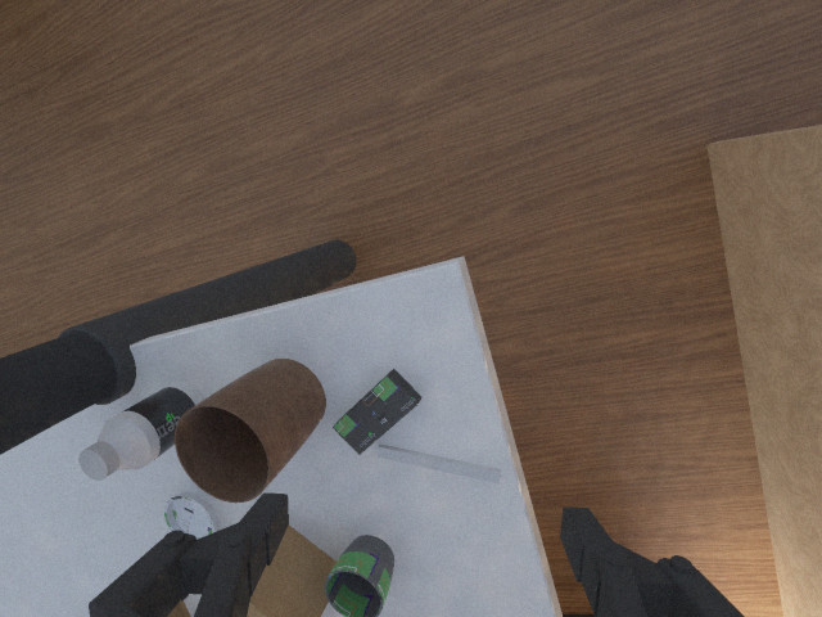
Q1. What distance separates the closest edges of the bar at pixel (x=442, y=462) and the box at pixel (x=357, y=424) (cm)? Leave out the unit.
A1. 0.7

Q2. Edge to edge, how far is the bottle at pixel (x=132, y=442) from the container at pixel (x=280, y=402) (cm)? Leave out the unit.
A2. 5.7

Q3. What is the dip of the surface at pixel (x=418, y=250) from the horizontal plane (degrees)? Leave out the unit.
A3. 0

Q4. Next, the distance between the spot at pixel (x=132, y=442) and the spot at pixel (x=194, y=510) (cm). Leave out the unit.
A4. 16.9

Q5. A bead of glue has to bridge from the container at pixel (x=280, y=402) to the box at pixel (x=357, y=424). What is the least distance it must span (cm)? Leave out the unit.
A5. 1.4

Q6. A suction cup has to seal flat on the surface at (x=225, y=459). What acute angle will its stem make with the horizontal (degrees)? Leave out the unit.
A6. 1

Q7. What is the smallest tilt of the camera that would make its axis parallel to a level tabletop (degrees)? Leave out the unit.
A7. 67

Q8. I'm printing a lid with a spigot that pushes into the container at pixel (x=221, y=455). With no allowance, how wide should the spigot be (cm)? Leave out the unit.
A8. 8.3

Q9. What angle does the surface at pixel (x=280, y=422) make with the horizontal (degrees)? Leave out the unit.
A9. 89

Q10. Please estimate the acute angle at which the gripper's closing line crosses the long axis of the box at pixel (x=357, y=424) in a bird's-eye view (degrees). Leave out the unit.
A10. 48

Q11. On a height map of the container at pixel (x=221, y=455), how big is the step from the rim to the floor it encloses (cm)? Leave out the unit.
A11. 9.5

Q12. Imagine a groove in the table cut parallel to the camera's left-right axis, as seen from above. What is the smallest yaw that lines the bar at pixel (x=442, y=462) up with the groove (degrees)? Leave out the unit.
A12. 3

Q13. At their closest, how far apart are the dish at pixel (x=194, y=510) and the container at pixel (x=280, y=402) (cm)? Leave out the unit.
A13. 14.4

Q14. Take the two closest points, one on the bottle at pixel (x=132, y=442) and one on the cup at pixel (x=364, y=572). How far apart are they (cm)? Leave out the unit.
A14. 19.3

